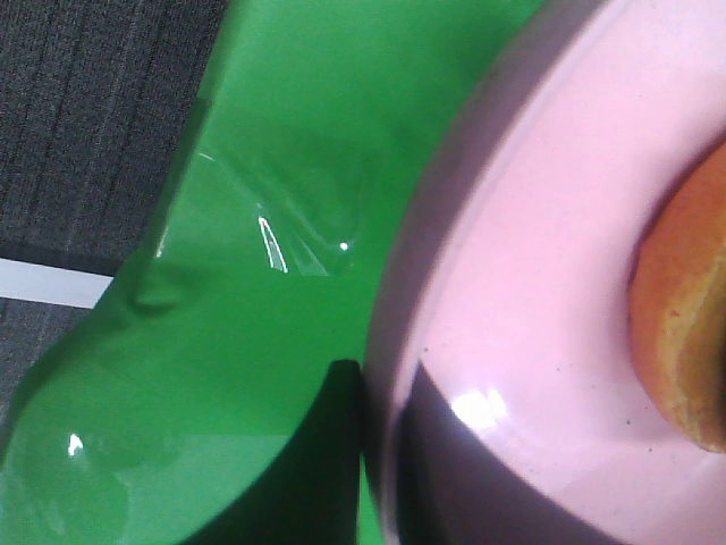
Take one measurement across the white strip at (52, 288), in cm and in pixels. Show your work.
Physical size ≈ 5.0 cm
Opposite edges: (50, 303), (56, 268)
Size in the image = √((56 - 50)² + (303 - 268)²) = 36 px
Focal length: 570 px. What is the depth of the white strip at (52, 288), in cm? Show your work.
Depth = focal length × physical size / size in the image = 570 × 5.0 / 36 = 79.2 cm
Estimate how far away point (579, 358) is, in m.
0.14
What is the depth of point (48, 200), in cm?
72.3
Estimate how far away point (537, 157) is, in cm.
11.0
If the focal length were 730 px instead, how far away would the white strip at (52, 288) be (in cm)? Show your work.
Depth = focal length × physical size / size in the image = 730 × 5.0 / 36 = 101.4 cm
